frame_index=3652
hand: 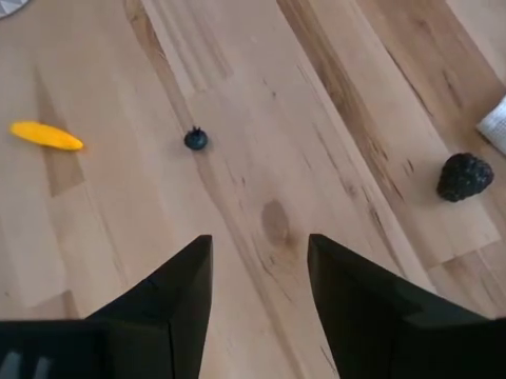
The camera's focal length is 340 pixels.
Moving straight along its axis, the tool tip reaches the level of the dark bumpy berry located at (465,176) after 7.2 centimeters.
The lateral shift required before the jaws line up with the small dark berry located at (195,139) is 3.5 centimeters left.
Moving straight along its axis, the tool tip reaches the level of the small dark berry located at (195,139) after 12.6 centimeters.
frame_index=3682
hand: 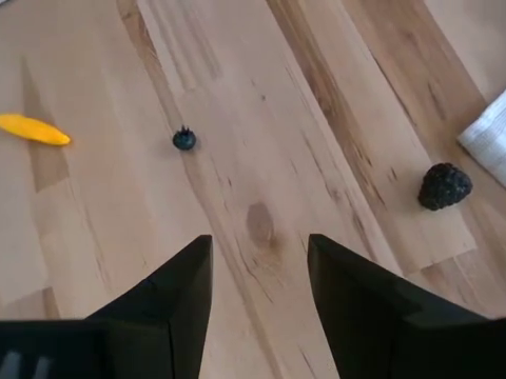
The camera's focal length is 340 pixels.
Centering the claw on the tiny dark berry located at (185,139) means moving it 4.2 centimeters left and 0.8 centimeters up.
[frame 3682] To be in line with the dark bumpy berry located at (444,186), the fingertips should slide 10.3 centimeters right.
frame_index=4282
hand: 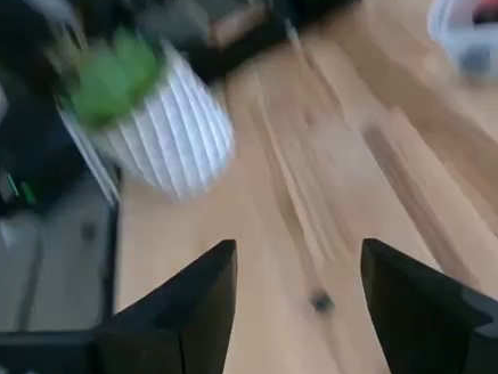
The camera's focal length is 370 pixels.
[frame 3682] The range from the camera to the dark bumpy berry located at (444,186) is 18.2 centimeters.
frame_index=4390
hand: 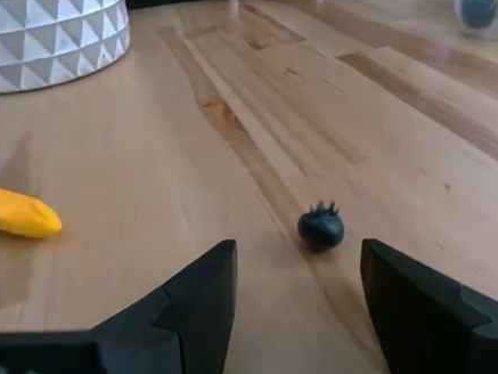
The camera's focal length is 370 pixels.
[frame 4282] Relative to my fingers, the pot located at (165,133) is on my left.
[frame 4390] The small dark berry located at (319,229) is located 1.0 centimeters from the end effector's fingertips.
